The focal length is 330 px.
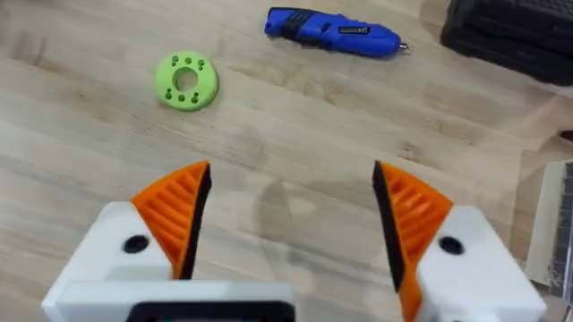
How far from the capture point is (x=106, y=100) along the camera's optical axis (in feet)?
1.62

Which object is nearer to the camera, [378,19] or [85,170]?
[85,170]

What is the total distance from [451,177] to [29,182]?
635 millimetres

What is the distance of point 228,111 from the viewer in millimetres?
504

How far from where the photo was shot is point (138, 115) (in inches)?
19.52

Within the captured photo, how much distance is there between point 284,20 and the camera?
0.48 m

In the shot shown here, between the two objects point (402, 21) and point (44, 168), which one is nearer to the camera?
point (44, 168)

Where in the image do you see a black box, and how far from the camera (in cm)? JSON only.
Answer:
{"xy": [510, 32], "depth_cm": 45.4}

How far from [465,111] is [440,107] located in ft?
0.14

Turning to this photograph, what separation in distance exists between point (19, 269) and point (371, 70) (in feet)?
1.97

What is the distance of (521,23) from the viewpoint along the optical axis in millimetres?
432

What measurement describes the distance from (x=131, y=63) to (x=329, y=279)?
1.464ft

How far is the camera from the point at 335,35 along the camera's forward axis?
482 mm

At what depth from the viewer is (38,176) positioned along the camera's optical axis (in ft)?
1.57

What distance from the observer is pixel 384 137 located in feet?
1.69

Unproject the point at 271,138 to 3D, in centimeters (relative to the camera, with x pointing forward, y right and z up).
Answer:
(50.4, -2.9, 2.8)

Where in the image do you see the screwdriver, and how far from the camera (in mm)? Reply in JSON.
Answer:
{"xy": [331, 33], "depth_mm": 482}

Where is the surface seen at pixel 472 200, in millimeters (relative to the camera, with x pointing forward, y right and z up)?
(513, 285, -70)

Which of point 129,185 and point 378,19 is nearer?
point 129,185
